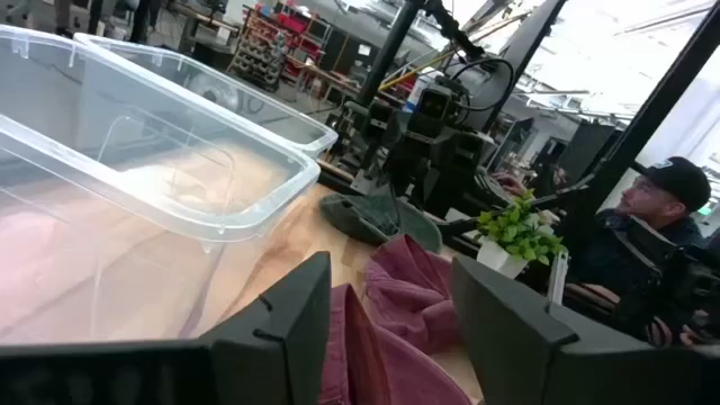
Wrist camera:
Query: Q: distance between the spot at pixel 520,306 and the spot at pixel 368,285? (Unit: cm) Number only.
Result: 36.4
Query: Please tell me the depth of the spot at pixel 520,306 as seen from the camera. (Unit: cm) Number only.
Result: 7.3
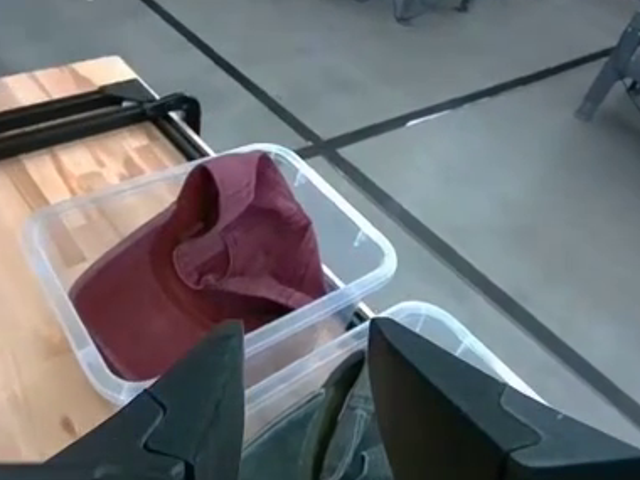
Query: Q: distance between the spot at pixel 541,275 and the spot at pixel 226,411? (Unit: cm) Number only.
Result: 209.5
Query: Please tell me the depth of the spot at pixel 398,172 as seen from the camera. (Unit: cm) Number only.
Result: 229.3
